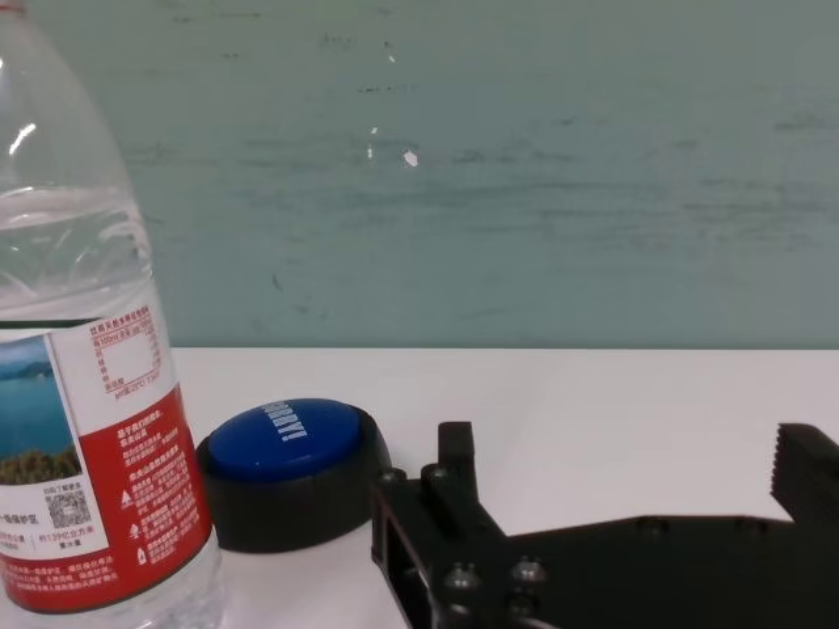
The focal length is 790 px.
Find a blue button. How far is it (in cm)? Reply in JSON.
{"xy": [286, 439], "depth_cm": 32.4}
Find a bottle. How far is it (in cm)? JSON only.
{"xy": [109, 547], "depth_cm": 22.7}
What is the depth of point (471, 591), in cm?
10.5
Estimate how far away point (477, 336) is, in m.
0.514
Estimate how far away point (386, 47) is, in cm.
46.6
